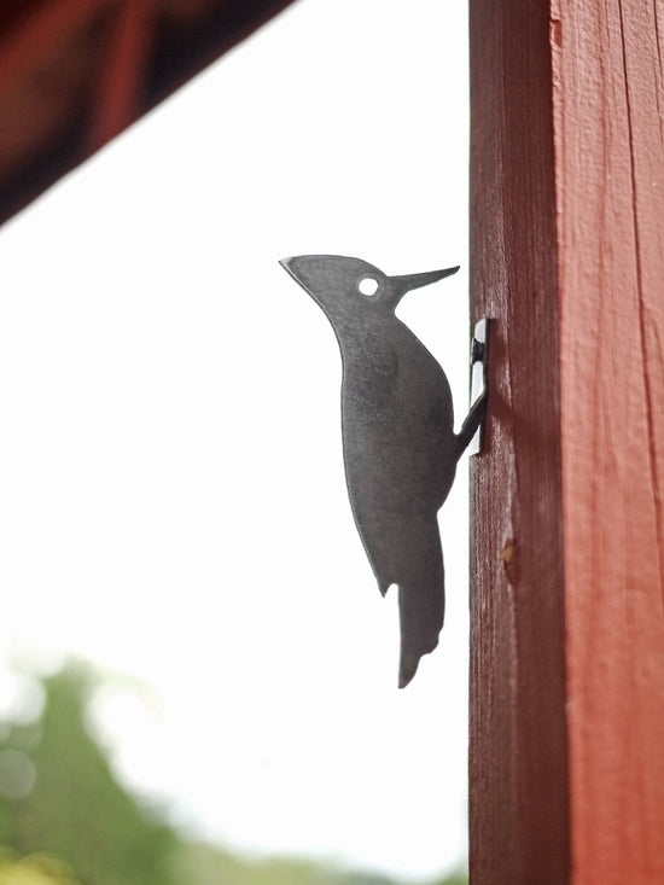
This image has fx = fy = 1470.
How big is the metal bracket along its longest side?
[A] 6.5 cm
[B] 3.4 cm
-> [A]
